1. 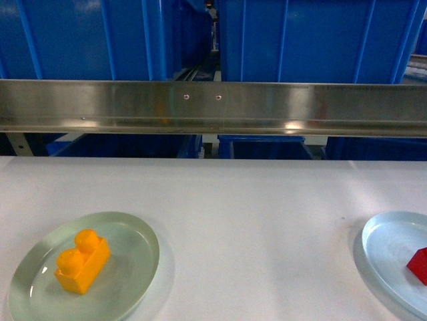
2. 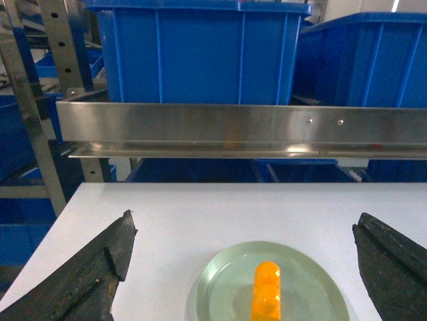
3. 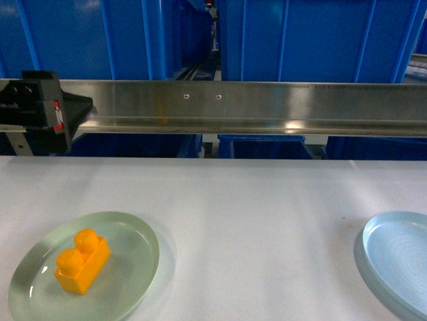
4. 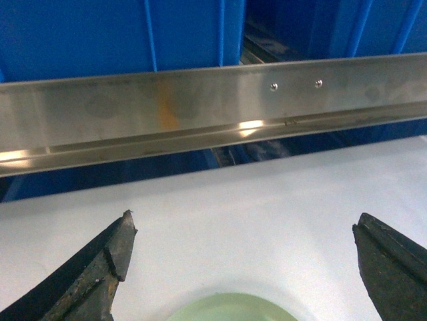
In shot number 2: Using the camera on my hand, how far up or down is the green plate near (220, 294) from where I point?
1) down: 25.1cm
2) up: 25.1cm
1)

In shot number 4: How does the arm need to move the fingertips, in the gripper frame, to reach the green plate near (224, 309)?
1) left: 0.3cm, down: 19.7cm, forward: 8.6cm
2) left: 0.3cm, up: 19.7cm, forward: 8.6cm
1)

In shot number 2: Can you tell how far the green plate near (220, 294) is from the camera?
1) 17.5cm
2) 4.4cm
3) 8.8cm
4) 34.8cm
4)

